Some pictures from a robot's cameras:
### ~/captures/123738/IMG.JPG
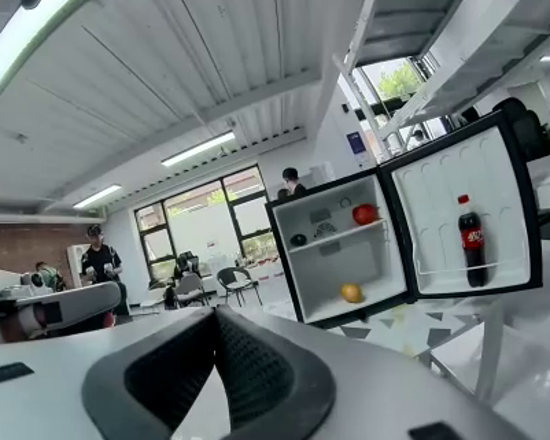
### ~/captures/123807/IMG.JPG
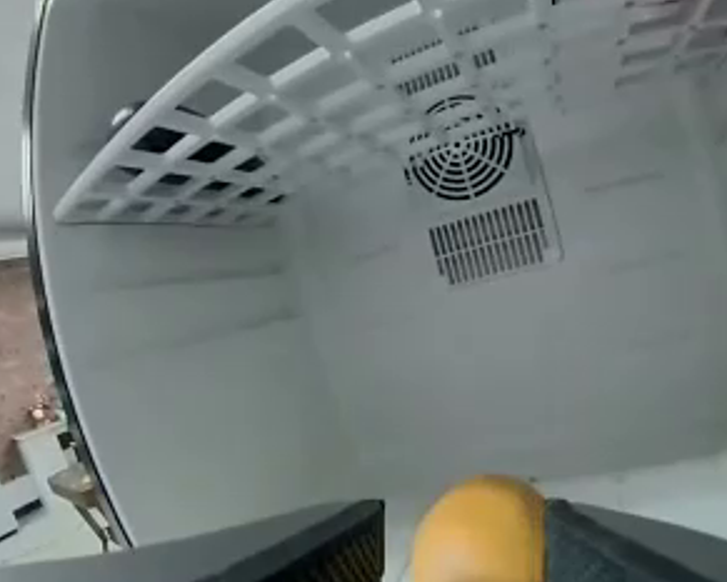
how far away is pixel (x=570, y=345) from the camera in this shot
roughly 0.24 m
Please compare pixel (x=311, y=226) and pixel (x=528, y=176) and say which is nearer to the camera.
pixel (x=528, y=176)
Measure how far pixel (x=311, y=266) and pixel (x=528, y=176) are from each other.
roughly 0.20 m
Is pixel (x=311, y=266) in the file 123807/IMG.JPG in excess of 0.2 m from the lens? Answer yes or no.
yes
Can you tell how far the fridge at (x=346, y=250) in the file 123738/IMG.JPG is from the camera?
roughly 0.91 m
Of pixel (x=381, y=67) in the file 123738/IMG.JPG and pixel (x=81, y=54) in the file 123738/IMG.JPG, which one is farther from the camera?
pixel (x=381, y=67) in the file 123738/IMG.JPG
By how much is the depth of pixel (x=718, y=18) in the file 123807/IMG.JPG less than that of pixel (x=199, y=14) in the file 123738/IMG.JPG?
1.02 m
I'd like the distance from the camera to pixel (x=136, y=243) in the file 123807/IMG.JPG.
roughly 0.23 m
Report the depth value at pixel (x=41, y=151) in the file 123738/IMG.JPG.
roughly 1.48 m
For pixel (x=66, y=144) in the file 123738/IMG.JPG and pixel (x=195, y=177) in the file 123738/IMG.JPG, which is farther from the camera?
pixel (x=195, y=177) in the file 123738/IMG.JPG
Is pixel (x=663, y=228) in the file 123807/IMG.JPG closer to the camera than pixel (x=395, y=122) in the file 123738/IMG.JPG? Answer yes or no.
yes
